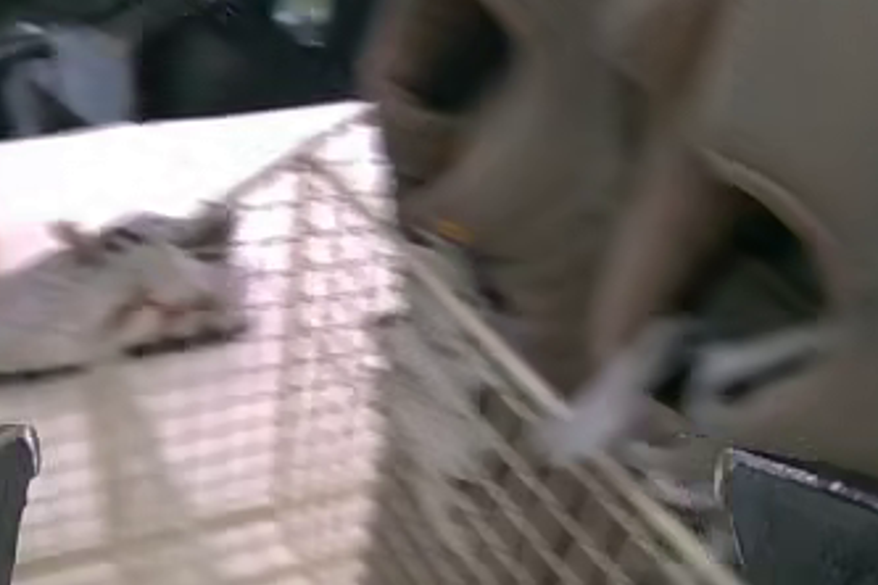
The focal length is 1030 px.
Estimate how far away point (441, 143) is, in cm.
24.7
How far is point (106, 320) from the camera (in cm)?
50.9
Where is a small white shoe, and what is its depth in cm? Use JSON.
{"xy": [148, 285], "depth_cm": 50.7}
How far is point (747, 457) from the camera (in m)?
0.10
